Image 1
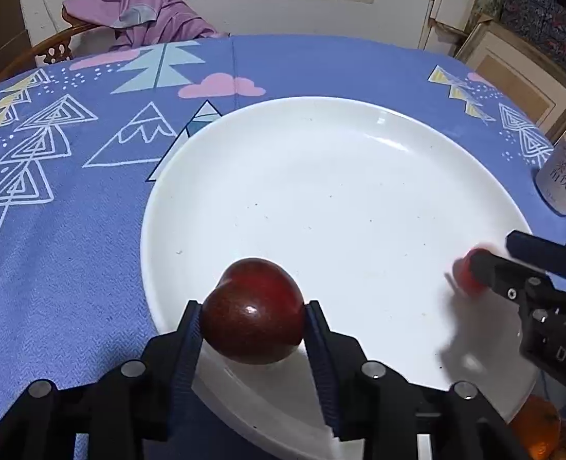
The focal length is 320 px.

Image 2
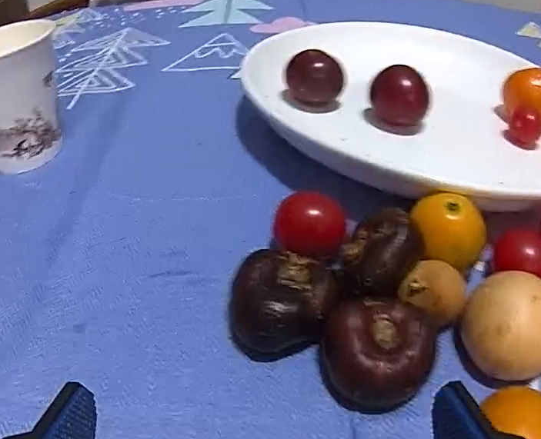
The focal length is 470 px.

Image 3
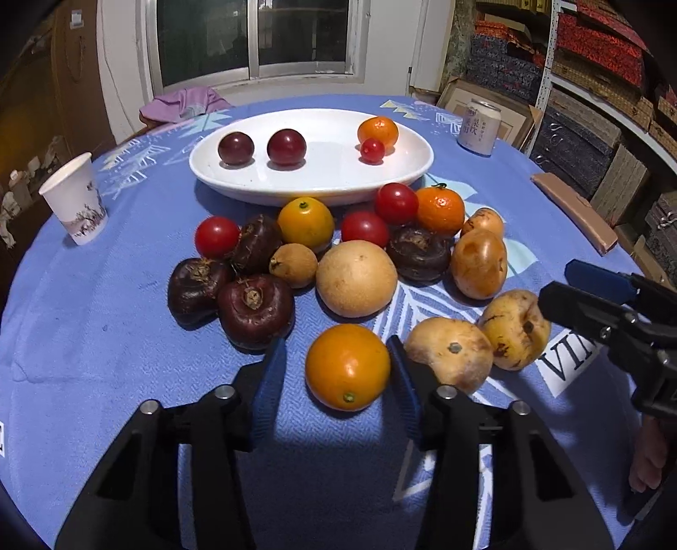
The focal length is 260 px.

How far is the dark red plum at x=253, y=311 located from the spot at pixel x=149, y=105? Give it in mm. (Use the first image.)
248
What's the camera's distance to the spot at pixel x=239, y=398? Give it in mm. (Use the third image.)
74
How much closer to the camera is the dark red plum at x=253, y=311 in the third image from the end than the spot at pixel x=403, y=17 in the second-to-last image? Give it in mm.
411
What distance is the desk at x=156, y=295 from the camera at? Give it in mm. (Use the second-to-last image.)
196
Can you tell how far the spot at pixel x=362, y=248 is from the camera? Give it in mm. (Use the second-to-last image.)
179
